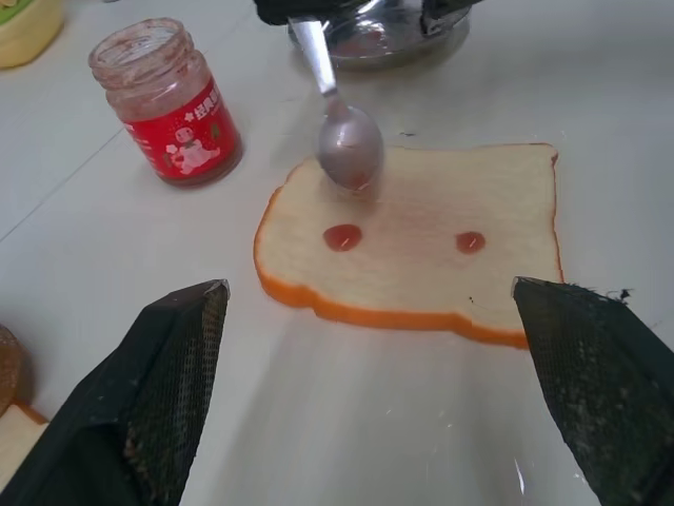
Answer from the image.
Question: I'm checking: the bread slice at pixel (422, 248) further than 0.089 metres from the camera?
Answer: Yep

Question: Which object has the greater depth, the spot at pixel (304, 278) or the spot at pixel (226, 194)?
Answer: The spot at pixel (226, 194)

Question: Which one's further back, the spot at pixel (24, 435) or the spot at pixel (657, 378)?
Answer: The spot at pixel (24, 435)

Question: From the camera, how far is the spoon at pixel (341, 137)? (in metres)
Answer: Around 0.176 metres

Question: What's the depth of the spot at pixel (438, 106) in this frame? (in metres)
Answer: Around 0.261 metres

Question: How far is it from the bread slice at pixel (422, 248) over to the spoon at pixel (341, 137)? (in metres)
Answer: Around 0.060 metres

